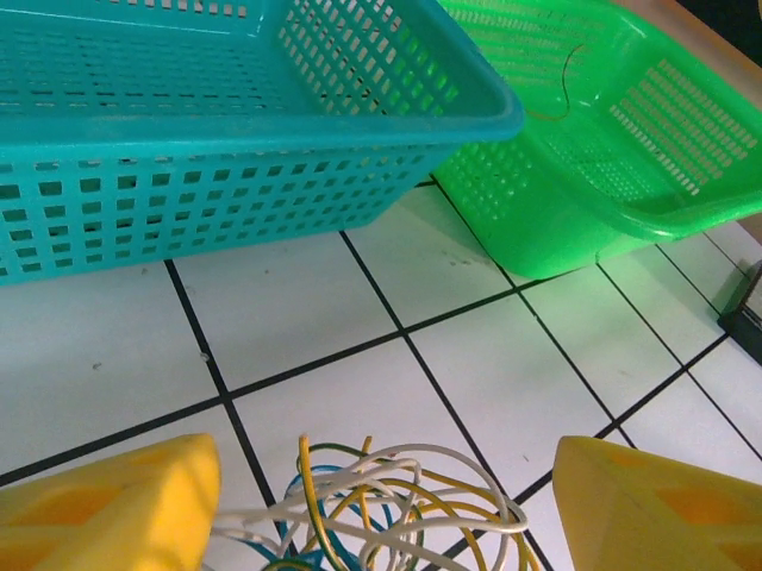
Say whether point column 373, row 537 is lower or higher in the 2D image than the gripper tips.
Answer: lower
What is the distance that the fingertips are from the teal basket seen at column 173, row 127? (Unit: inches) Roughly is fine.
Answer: 4 inches
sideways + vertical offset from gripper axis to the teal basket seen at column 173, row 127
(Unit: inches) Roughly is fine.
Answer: 2 inches left, 2 inches up
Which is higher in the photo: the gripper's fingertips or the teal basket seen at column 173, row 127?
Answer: the teal basket seen at column 173, row 127
